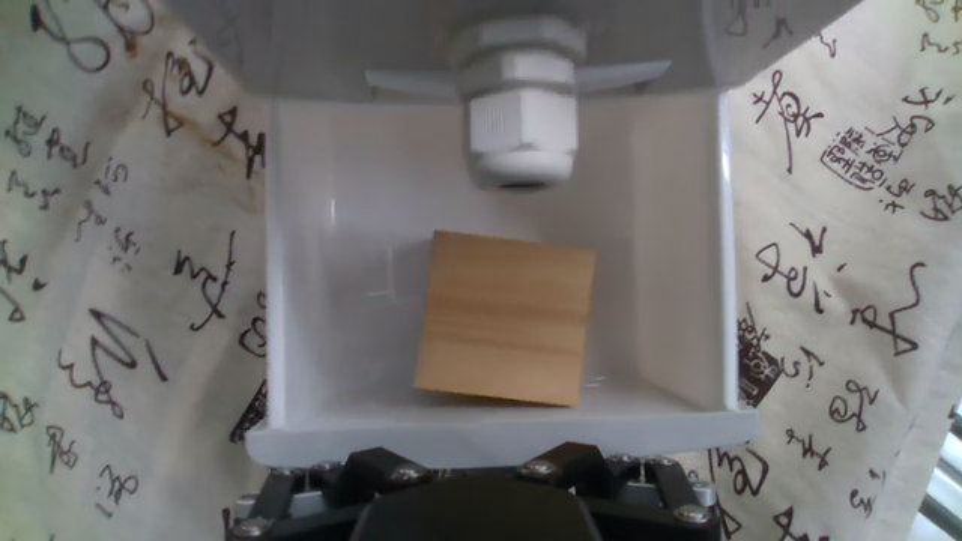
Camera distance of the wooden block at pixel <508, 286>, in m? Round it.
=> 0.24 meters.
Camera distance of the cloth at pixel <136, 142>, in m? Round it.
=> 0.31 meters.
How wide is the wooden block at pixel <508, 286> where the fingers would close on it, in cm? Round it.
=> 6 centimeters.
